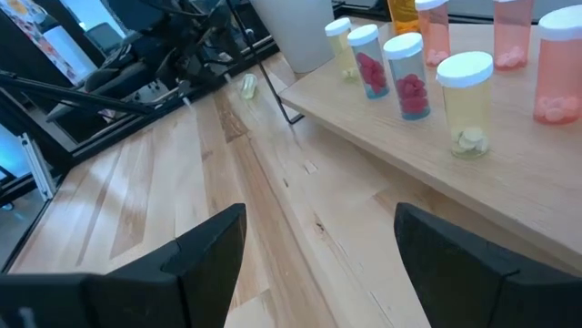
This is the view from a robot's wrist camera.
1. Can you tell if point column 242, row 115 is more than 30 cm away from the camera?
yes
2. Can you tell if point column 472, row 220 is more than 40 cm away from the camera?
no
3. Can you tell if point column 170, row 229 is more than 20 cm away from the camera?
yes
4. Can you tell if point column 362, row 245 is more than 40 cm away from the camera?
no
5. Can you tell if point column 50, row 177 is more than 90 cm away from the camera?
no
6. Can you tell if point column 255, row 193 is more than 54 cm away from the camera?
no
